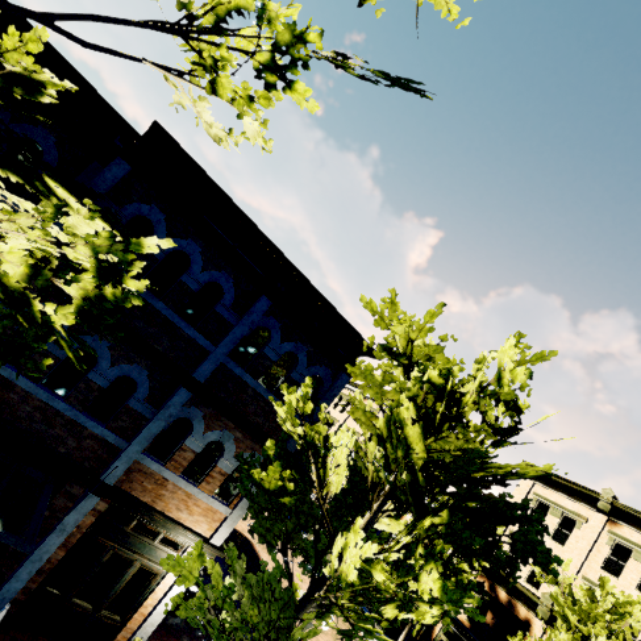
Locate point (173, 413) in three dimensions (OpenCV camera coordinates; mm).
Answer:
(-3284, 2135, 9496)

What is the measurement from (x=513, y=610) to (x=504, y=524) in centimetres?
2289

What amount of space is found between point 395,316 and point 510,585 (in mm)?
4902

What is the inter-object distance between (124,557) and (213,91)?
9.83m

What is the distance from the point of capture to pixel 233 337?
996 centimetres

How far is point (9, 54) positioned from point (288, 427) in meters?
7.74

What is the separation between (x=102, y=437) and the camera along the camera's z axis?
9170mm

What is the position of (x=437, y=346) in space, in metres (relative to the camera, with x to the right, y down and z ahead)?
(1.82, 0.43, 6.41)

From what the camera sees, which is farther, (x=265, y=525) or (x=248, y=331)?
(x=248, y=331)

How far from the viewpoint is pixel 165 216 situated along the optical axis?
30.6 feet

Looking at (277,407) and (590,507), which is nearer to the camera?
(277,407)

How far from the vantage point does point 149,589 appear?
9.81m

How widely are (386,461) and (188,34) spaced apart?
6.94 meters

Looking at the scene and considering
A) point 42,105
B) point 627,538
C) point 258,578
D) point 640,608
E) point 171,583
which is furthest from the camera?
point 627,538

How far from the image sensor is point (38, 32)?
26.0 ft

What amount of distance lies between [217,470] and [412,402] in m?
5.66

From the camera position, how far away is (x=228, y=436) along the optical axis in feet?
33.4

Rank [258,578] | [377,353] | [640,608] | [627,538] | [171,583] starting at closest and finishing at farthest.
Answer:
[377,353]
[258,578]
[171,583]
[640,608]
[627,538]

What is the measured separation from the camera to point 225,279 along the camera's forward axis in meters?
9.92

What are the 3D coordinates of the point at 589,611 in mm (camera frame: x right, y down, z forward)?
(11216, 12181, 16294)

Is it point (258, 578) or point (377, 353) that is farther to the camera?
point (258, 578)

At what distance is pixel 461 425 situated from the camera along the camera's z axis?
6.87m

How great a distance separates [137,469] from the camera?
9.41 meters
